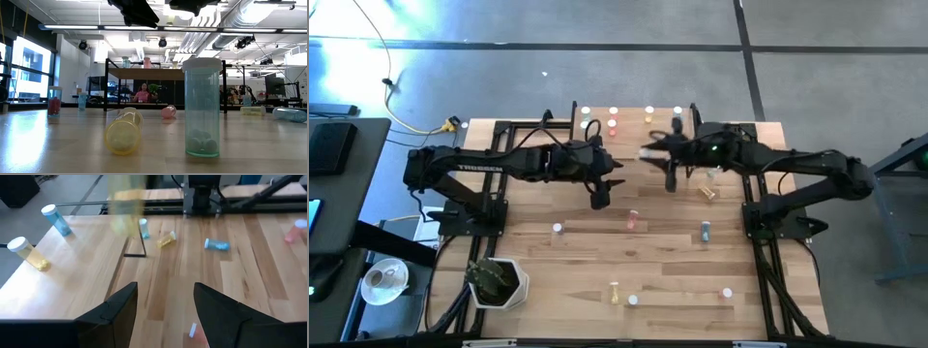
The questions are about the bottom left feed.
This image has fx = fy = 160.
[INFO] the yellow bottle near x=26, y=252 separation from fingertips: 25.7 cm
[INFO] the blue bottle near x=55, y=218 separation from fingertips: 30.1 cm
